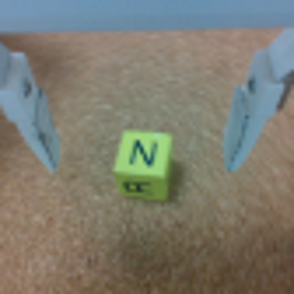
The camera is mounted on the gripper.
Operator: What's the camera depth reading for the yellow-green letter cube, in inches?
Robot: 9.6in
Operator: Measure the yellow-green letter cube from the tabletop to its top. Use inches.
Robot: 1.4in
